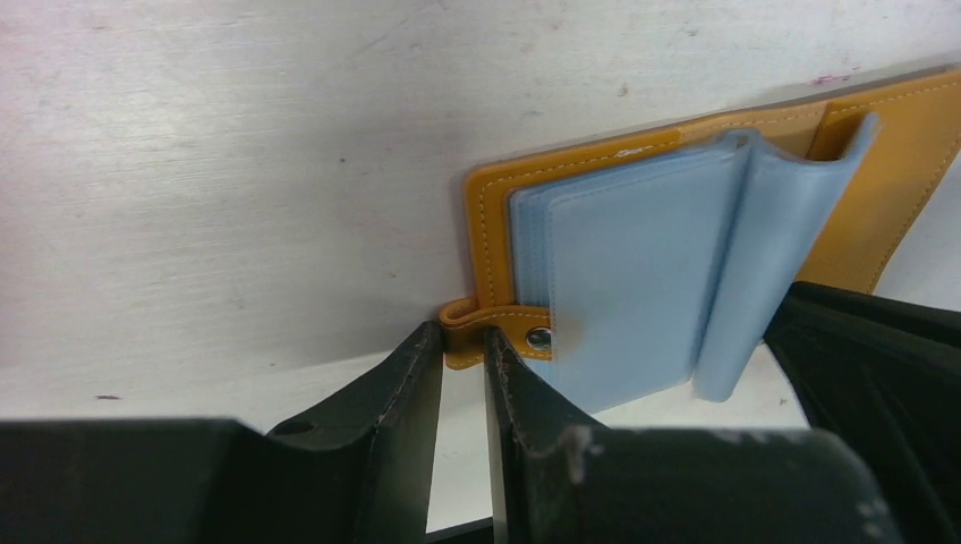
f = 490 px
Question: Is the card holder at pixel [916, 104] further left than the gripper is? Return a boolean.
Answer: false

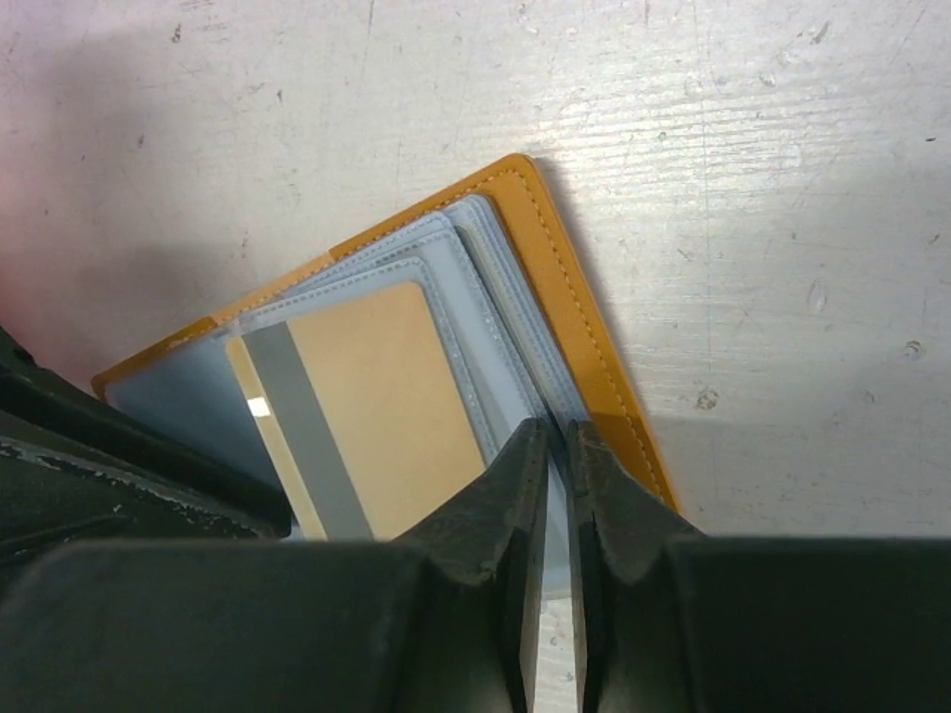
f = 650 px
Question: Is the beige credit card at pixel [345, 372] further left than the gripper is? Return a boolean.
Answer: true

